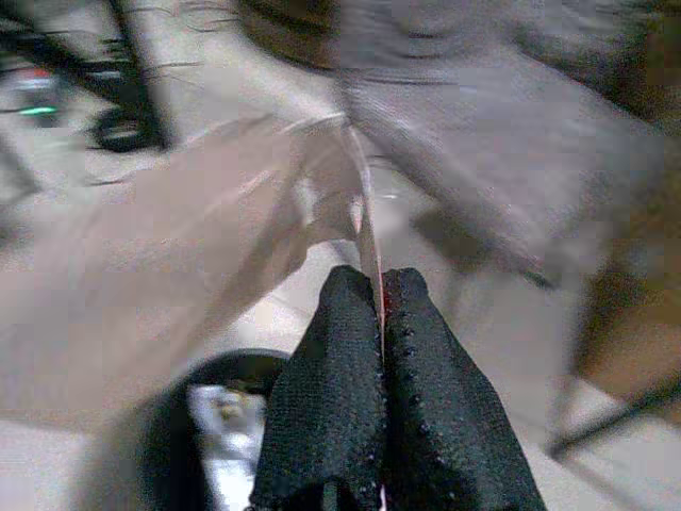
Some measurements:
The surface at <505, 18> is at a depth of 82.1 cm.
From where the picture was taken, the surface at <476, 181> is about 55.9 cm away.
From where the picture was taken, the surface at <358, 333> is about 7.0 cm away.
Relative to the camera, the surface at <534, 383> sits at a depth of 83.2 cm.
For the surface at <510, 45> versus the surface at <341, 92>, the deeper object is the surface at <510, 45>.
